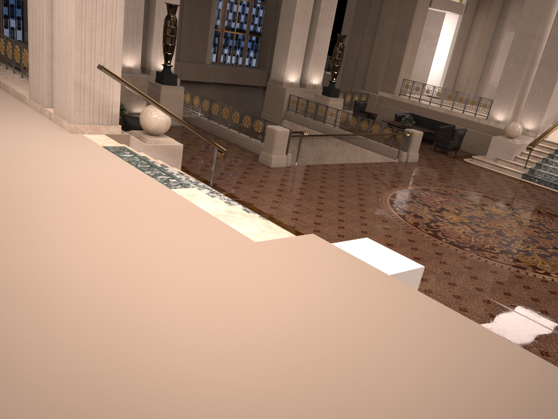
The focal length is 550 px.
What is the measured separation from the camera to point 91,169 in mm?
6512

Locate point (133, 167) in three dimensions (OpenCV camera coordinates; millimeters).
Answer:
(-1776, -508, 6886)

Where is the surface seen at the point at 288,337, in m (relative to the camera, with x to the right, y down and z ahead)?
(0.06, 0.86, 3.67)

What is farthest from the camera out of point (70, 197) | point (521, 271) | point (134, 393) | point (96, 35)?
point (521, 271)

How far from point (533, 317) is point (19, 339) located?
6.19 metres

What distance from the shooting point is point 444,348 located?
153 inches

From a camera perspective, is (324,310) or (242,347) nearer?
(242,347)

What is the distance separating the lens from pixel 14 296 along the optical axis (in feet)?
11.7

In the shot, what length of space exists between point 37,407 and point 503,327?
560 centimetres

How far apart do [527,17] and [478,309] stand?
13.3 m

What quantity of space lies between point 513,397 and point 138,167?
16.5 feet

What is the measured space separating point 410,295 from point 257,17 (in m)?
23.3

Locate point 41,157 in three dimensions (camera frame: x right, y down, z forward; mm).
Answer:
(-2785, -597, 6595)

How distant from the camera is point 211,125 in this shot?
47.5ft

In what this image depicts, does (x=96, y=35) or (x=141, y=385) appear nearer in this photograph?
(x=141, y=385)

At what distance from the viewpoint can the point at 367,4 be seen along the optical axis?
22021 millimetres

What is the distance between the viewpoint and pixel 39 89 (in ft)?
28.6

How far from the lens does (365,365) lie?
3.50 meters

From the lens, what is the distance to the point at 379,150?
1581 cm

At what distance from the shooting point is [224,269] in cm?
453

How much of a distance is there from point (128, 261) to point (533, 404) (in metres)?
3.07

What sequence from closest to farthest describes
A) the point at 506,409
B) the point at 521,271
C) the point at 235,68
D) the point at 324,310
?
the point at 506,409, the point at 324,310, the point at 521,271, the point at 235,68

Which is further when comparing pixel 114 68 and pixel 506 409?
pixel 114 68
